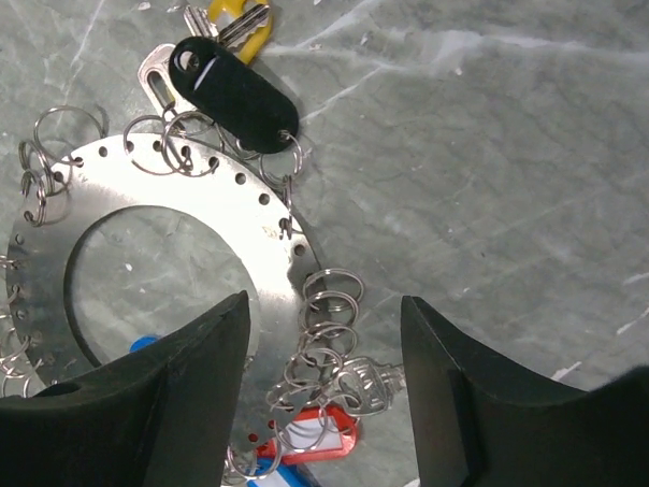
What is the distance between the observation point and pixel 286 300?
18.3cm

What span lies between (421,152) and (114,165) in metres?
0.116

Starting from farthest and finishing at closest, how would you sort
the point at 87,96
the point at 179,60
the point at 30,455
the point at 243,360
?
the point at 87,96, the point at 179,60, the point at 243,360, the point at 30,455

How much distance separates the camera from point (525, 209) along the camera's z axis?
15.7 cm

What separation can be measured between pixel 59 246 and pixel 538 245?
18.6 cm

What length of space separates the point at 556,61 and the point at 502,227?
0.056m

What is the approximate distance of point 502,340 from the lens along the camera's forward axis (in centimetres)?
17.1

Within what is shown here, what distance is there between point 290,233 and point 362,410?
0.079 meters

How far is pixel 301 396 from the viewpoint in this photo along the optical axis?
0.191 m

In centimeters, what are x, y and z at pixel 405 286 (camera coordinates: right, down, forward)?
(3.0, 1.6, 17.3)

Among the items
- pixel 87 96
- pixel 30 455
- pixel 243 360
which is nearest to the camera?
pixel 30 455

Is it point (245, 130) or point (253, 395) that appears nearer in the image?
point (245, 130)

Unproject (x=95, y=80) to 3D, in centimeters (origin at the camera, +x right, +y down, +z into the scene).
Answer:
(-8.5, -6.1, 17.7)

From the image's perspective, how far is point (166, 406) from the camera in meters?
0.077

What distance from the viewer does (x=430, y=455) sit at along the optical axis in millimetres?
93

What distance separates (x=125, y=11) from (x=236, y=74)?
0.165 feet

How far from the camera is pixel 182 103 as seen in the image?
169mm

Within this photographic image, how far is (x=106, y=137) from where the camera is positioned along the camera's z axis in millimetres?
181

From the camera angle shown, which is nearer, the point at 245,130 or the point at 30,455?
the point at 30,455

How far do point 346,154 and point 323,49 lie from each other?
36 millimetres

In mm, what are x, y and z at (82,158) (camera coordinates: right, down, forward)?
(-94, -33, 183)

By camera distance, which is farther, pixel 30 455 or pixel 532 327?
pixel 532 327

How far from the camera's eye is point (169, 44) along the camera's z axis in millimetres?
167
